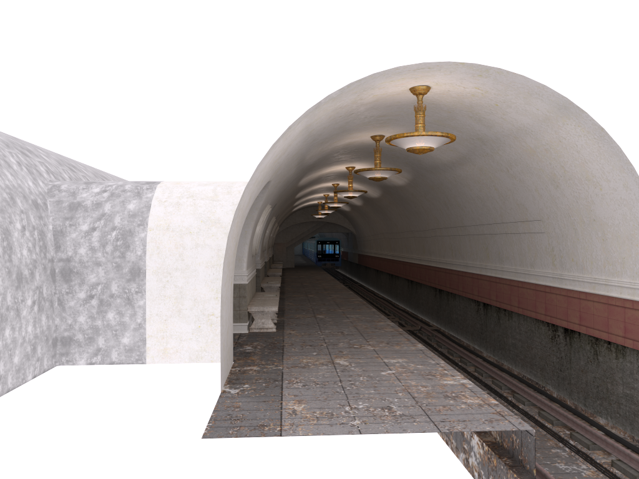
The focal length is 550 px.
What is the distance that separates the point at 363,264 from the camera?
112 ft

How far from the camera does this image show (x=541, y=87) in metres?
6.98

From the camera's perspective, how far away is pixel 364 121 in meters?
9.93

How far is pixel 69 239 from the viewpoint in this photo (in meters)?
8.18

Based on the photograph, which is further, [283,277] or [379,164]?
[283,277]

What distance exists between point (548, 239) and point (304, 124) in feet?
17.1

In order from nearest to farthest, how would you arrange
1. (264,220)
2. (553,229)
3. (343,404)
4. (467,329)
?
1. (343,404)
2. (553,229)
3. (264,220)
4. (467,329)

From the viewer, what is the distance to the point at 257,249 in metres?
12.8

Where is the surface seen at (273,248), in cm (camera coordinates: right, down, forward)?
(-293, 57, 3493)

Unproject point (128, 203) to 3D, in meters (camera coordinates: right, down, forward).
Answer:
(-2.94, -0.55, 8.53)

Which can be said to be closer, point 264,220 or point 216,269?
point 216,269

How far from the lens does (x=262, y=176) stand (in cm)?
790

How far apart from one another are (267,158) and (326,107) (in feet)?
3.66

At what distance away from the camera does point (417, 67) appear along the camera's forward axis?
694 centimetres

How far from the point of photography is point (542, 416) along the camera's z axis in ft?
28.8

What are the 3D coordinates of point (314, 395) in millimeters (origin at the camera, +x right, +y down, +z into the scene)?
(-55, 1828, 6498)

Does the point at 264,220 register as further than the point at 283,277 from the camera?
No

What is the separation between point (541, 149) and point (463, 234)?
243 inches

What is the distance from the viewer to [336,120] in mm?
8902

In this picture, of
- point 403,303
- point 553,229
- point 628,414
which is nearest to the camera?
point 628,414

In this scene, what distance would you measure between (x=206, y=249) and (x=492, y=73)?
4.67 meters

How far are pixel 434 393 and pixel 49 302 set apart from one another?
17.8ft

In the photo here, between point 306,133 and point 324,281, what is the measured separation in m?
16.7
